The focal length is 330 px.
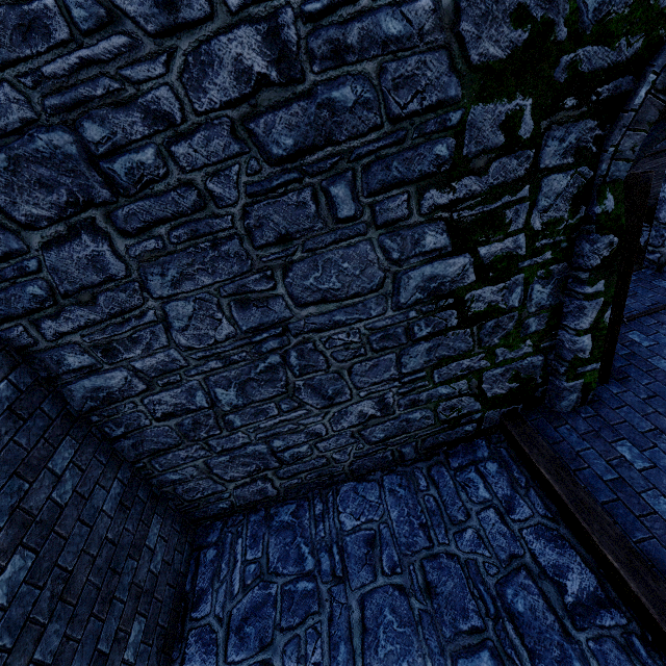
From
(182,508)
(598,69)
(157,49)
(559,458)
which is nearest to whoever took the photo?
(157,49)

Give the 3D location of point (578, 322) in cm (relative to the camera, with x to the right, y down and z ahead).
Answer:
(262, -12, 356)

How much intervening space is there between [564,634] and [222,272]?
4.36m

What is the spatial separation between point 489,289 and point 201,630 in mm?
4872

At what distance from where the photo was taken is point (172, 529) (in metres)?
4.25

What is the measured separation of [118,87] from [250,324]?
1.93 m

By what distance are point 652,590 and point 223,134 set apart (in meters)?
4.91

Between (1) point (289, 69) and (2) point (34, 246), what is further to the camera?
(2) point (34, 246)

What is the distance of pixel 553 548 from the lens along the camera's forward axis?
3416 millimetres

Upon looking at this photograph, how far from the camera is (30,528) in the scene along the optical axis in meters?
2.67

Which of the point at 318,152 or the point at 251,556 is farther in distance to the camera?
the point at 251,556

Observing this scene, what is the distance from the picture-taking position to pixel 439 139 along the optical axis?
2.61m

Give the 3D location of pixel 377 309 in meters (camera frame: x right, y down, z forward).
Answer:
(0.44, -0.23, 3.33)

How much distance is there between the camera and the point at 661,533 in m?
3.04

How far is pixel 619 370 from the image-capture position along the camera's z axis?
4516 millimetres

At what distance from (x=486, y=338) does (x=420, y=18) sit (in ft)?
9.39

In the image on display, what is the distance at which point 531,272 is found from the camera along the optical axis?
335 centimetres

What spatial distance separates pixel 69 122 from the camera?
2238mm

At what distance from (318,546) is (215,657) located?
1438 mm

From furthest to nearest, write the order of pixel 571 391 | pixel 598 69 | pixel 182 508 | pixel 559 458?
1. pixel 182 508
2. pixel 571 391
3. pixel 559 458
4. pixel 598 69

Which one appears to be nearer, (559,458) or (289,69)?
(289,69)

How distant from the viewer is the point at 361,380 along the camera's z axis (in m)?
3.78

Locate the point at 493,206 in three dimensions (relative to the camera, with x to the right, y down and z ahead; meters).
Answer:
(1.42, -1.12, 2.95)
